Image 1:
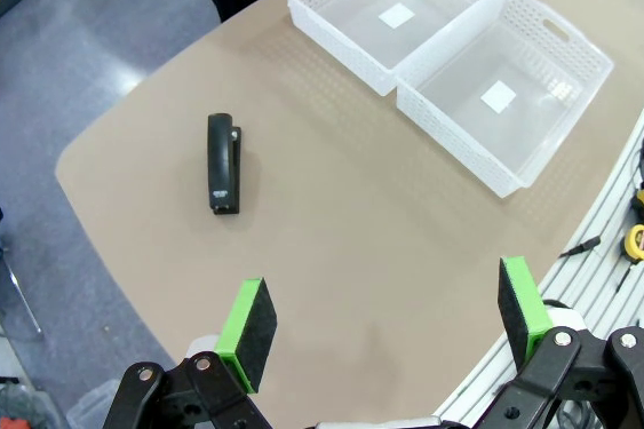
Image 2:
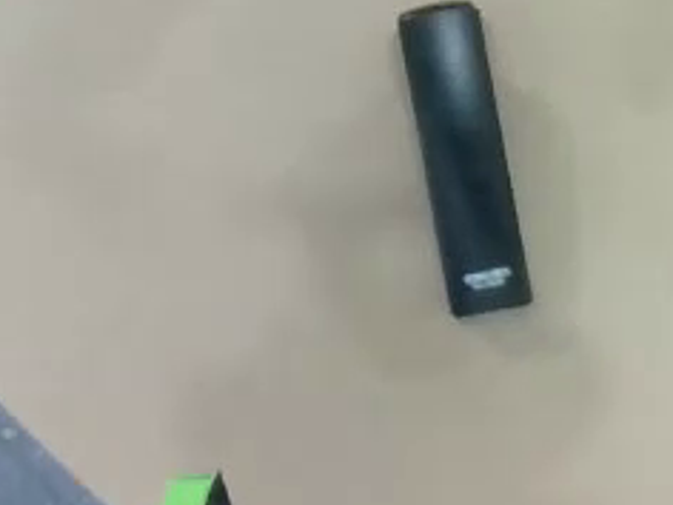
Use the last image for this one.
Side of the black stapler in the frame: right.
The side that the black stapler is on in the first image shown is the left.
